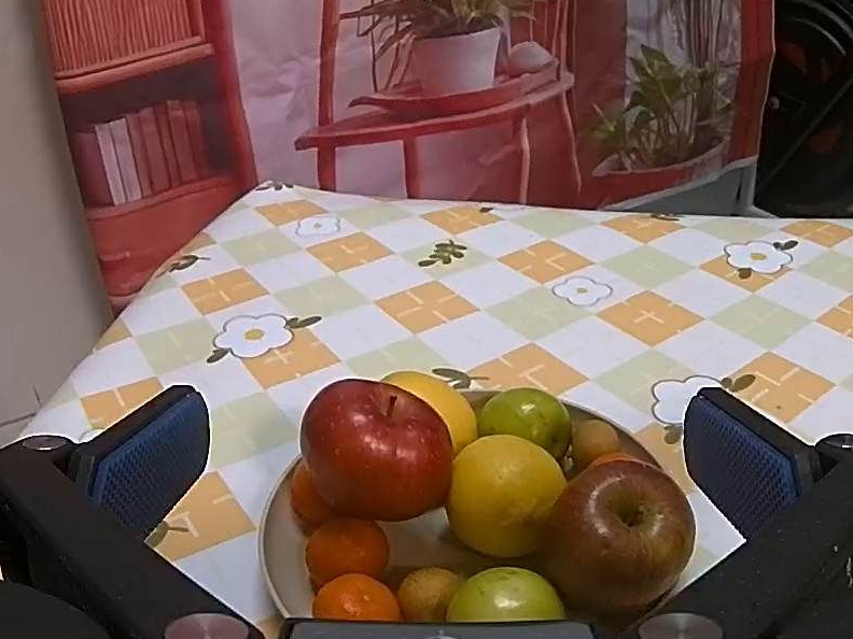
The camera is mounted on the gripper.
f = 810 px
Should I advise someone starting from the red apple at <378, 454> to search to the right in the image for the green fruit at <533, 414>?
yes

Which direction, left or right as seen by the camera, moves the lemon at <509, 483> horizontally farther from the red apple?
right

